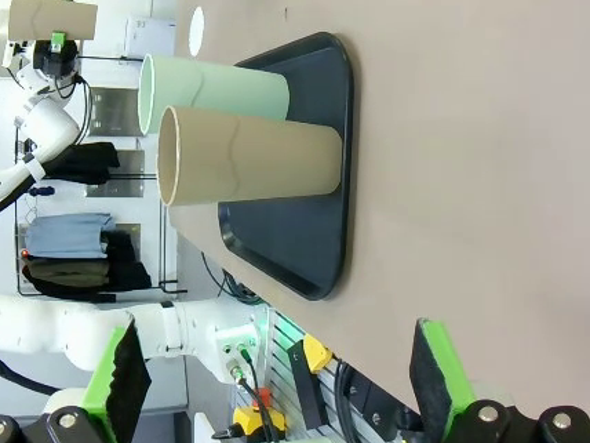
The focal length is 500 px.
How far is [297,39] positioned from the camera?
0.539m

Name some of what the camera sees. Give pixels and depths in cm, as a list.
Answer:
- tray (299, 242): 53.3 cm

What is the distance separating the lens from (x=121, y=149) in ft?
13.592

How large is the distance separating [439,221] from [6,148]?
13.680ft

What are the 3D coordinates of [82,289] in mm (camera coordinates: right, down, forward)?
(-1761, 575, 3881)

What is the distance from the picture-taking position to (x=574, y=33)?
0.239m

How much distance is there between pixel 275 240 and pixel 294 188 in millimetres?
156

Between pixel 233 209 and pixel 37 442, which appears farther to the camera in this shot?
pixel 233 209

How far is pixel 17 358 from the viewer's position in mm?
3750

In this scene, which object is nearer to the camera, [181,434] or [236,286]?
[236,286]

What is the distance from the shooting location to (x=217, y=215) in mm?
790

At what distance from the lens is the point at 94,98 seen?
3.880 meters

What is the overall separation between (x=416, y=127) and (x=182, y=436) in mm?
5056

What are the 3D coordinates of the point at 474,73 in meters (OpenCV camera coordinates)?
(0.122, -0.097, 0.311)

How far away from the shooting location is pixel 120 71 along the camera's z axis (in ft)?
12.932

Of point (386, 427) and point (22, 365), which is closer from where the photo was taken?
point (386, 427)

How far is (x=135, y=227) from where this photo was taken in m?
4.231

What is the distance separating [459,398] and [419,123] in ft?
0.956
